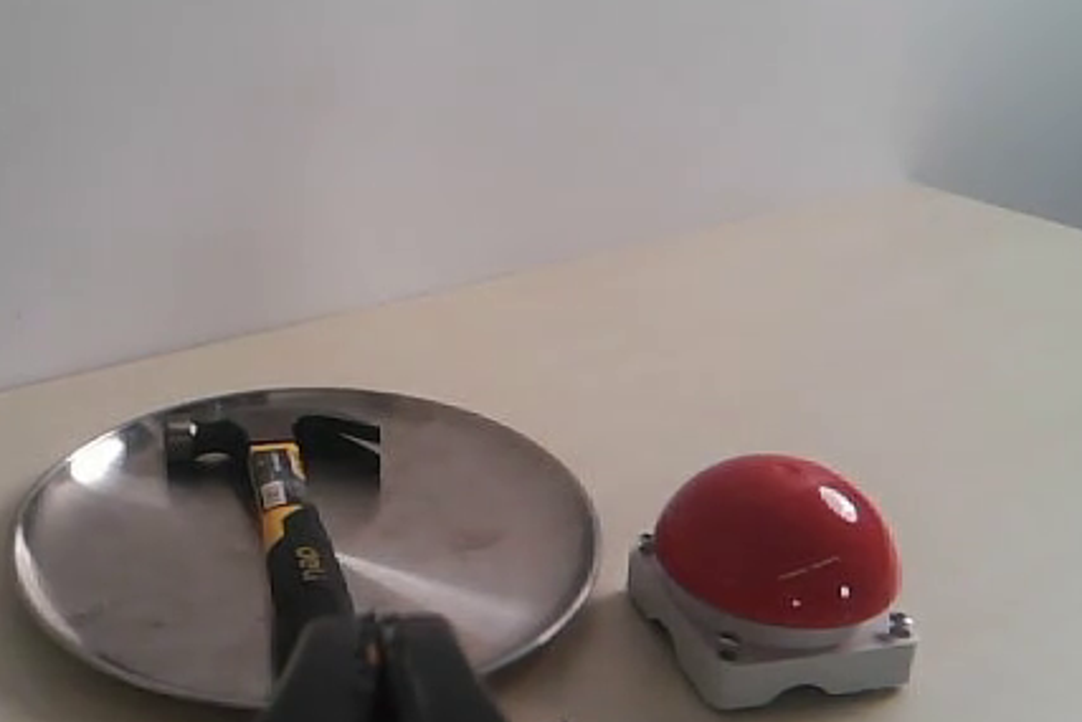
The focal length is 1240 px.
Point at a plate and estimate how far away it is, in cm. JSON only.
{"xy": [125, 558], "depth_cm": 55.9}
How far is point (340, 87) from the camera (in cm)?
75.6
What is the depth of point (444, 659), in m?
0.105
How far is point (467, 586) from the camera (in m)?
0.535
